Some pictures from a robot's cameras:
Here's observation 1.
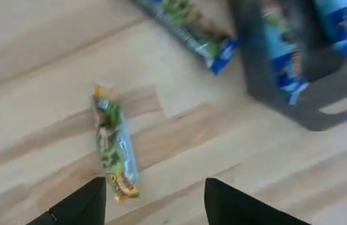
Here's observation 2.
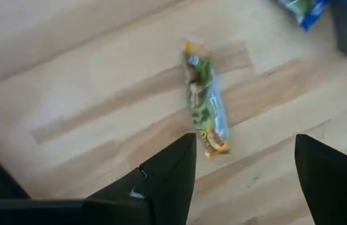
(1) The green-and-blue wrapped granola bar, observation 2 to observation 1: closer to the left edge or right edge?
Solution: Left edge.
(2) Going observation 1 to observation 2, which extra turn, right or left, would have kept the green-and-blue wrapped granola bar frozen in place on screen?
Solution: Right.
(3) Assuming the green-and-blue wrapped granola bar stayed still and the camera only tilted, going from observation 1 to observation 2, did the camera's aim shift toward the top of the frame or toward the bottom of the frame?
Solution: Toward the bottom of the frame.
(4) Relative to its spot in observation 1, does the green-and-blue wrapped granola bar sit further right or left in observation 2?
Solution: Right.
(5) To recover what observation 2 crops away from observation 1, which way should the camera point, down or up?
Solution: Up.
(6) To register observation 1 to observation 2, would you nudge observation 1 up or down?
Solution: Up.
